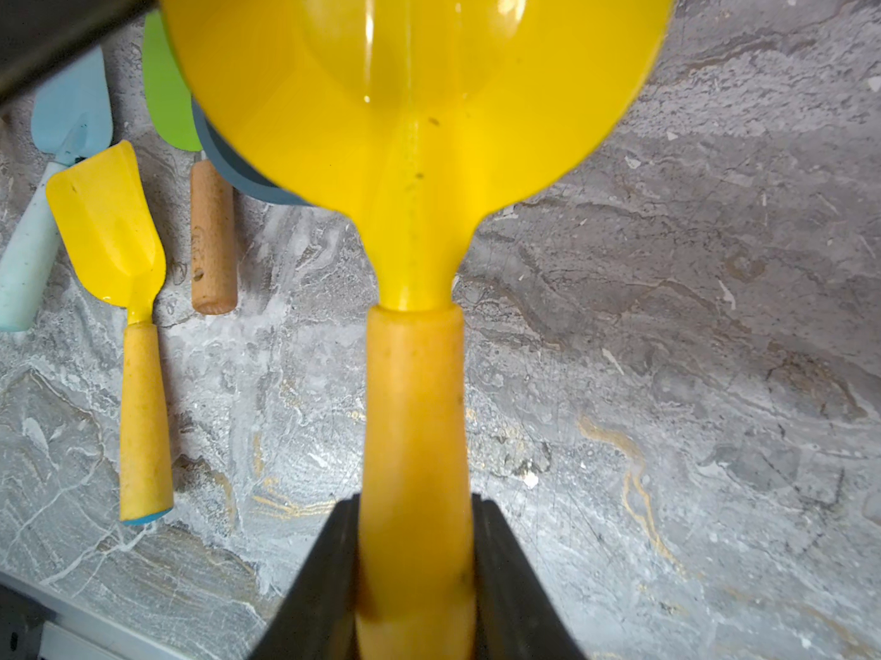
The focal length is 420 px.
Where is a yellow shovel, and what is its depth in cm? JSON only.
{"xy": [95, 195], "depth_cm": 25.6}
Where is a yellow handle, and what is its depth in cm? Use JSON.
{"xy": [416, 613], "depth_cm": 6.3}
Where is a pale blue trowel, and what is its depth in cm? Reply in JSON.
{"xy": [70, 121], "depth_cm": 27.9}
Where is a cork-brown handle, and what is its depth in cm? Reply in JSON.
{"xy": [213, 242], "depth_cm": 22.3}
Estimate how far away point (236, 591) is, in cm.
24.3
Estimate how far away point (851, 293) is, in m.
0.175
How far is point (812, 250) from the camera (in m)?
0.179
